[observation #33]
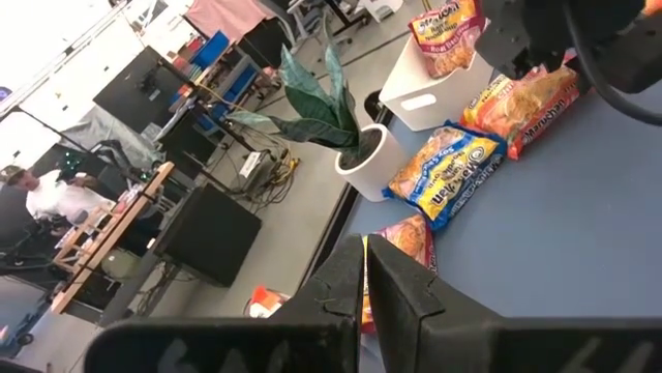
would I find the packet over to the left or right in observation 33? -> Right.
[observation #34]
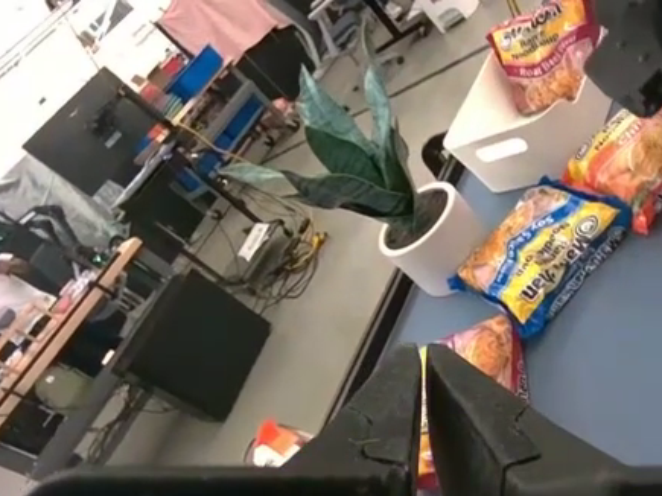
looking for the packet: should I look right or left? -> Right.
